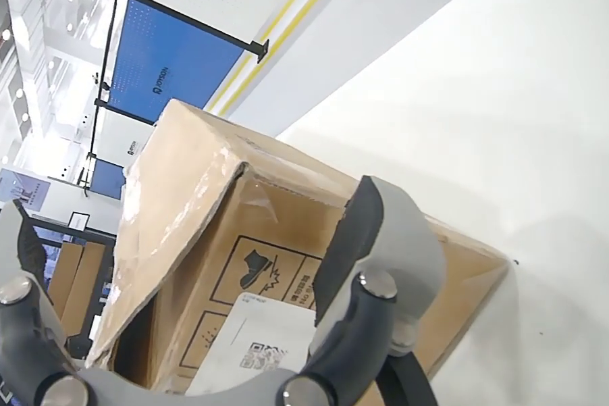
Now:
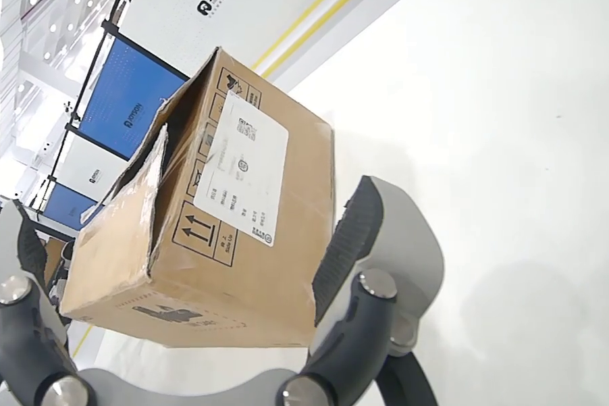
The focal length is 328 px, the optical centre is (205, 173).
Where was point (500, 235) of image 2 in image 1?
out of view
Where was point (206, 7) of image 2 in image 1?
out of view
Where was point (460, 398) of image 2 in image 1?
out of view
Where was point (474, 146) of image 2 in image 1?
out of view
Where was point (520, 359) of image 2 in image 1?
out of view
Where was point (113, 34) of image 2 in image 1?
out of view
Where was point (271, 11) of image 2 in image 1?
out of view
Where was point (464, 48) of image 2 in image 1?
out of view
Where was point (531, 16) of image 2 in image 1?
out of view
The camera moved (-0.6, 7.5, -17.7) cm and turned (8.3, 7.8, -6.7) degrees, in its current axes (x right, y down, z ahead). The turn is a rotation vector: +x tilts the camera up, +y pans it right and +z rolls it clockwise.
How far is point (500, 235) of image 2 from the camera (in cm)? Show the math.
In image 1: out of view, so can't triangulate
Depth by eye ≈ 19.0 cm
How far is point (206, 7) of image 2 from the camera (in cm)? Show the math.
In image 1: out of view, so can't triangulate
Depth by eye ≈ 218.3 cm
